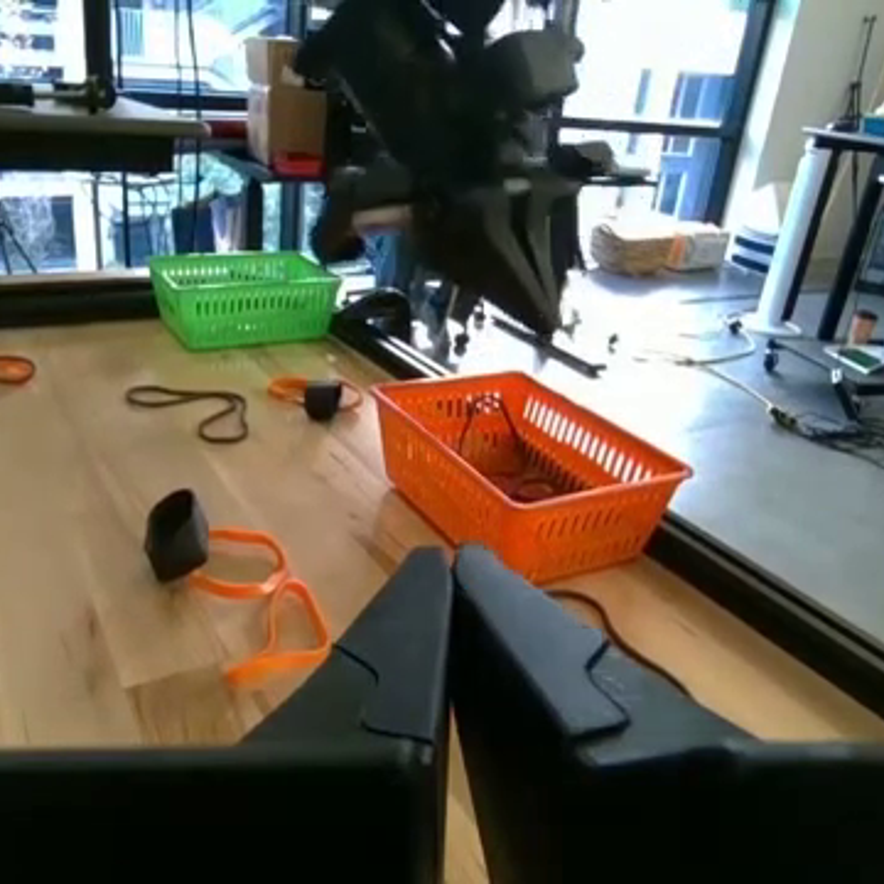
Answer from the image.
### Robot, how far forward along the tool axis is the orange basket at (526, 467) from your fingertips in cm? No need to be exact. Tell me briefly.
Roughly 36 centimetres ahead of the tips.

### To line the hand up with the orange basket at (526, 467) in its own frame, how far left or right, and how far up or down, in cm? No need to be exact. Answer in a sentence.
It's 8 centimetres right and 13 centimetres down in the gripper's frame.

